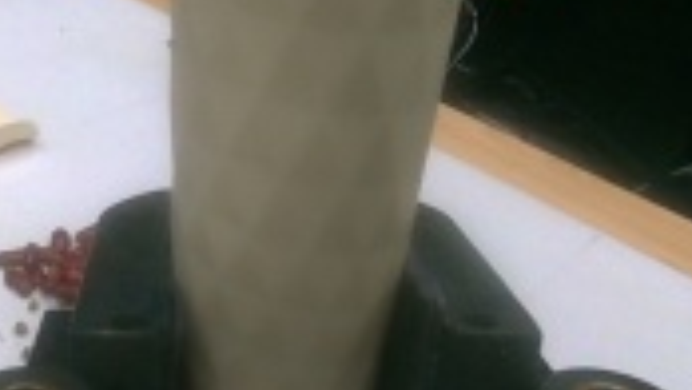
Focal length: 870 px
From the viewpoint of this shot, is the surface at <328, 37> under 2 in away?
Nope.
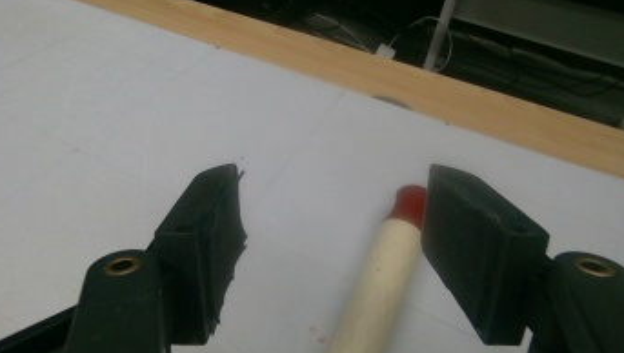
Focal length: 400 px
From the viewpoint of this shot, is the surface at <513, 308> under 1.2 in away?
Nope.
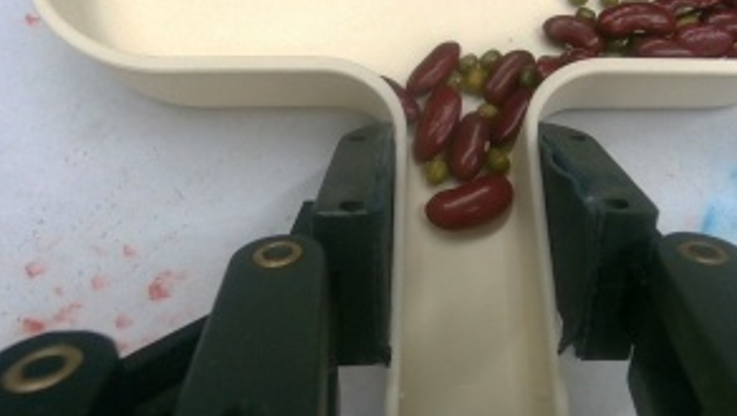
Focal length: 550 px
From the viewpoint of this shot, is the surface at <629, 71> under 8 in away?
Yep.
